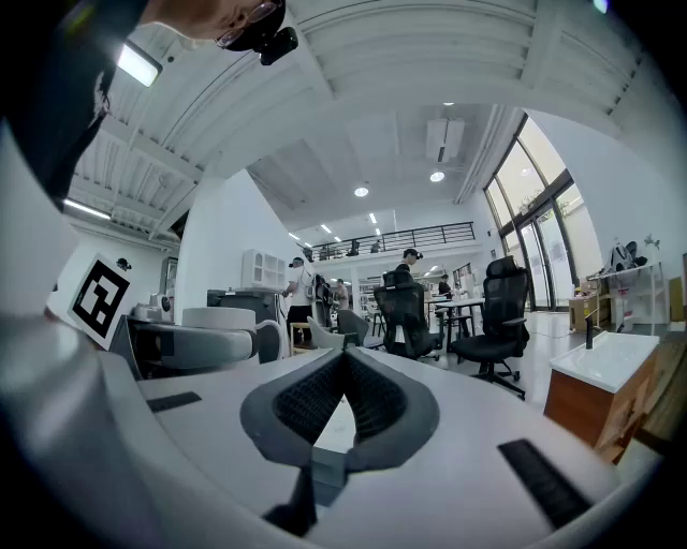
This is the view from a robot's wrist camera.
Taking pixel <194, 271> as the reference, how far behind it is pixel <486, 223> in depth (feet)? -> 10.1
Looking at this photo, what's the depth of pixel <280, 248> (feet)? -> 13.4
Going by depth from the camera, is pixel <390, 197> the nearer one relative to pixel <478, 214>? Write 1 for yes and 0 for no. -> 0
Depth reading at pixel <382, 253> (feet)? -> 20.9
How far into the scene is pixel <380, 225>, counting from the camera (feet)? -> 24.0
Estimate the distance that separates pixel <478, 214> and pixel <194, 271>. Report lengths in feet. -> 24.4
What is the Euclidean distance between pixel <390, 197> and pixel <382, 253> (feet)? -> 8.0
